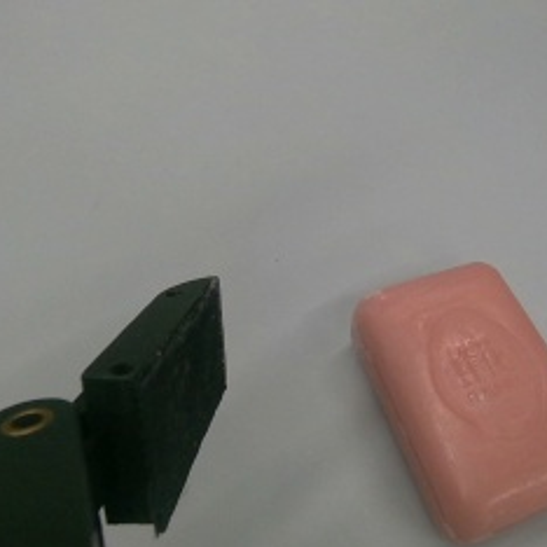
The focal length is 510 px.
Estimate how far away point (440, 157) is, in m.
0.24
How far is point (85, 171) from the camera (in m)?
0.22
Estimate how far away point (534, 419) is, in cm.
14.1
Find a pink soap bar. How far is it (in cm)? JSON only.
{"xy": [503, 454], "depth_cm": 13.6}
